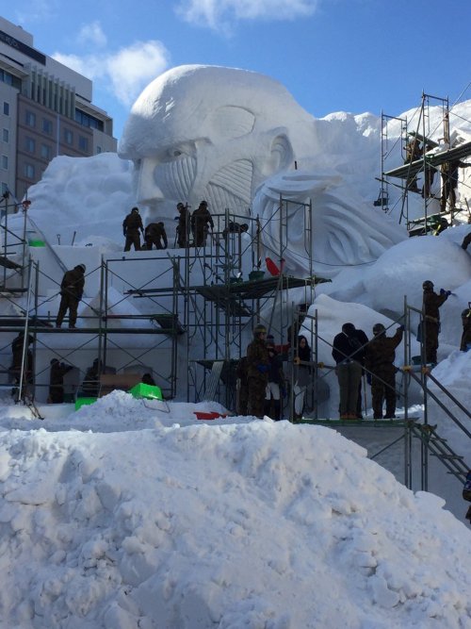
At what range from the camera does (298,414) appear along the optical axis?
12781mm

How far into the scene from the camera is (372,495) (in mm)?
7484

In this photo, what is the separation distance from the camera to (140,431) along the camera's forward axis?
8.13m

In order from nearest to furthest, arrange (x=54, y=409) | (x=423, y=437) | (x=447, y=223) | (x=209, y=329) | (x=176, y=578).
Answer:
1. (x=176, y=578)
2. (x=423, y=437)
3. (x=54, y=409)
4. (x=209, y=329)
5. (x=447, y=223)

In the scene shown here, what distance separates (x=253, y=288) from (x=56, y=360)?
3.36 metres

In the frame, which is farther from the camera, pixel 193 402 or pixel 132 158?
pixel 132 158

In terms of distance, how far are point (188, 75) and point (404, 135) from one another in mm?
6262

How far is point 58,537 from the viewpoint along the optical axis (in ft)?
22.0

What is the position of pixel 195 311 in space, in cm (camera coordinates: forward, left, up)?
(1744, 68, 5)

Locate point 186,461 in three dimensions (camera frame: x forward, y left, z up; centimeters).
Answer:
(759, 36, -109)

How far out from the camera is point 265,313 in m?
17.1

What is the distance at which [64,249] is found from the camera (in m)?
20.3

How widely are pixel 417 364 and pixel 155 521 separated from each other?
25.8ft

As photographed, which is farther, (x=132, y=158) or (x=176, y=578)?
(x=132, y=158)

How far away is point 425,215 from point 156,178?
6.03 m

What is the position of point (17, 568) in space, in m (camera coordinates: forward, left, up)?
(6.54, 1.39, -1.61)

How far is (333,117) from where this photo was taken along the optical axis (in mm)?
26656

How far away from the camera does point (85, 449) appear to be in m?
7.52

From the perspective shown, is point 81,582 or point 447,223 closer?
point 81,582

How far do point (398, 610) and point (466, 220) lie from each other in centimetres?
1711

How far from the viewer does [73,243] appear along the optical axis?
918 inches

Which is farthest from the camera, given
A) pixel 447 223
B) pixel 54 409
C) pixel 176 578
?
pixel 447 223

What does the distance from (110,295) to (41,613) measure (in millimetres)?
11799
